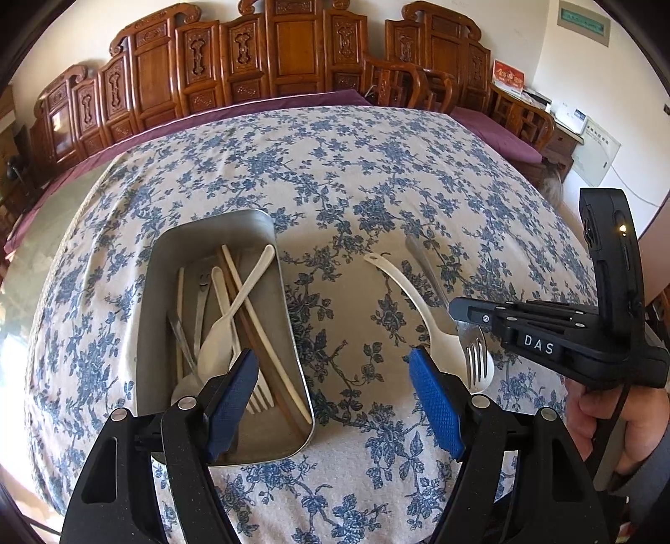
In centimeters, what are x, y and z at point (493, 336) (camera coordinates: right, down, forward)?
(16.0, 5.2, 22.0)

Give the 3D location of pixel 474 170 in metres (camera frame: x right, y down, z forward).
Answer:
(0.270, -0.221, 0.408)

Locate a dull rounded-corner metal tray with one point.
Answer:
[289, 319]

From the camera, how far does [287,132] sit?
44.6 centimetres

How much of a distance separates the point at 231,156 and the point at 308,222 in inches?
9.22

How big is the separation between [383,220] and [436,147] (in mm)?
296

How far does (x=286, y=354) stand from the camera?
0.675 feet

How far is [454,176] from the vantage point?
383 millimetres

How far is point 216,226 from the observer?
22.9 cm

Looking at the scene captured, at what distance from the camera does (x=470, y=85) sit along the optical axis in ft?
3.292

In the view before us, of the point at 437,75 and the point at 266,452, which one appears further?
the point at 437,75

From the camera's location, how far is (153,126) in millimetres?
859

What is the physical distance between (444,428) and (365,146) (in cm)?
45.6

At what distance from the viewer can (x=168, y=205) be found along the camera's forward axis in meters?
0.308

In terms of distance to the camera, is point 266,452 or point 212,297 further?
point 212,297

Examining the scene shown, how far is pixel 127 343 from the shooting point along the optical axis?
19.4 centimetres

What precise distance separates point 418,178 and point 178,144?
1.656 feet

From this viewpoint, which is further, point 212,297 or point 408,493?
point 212,297
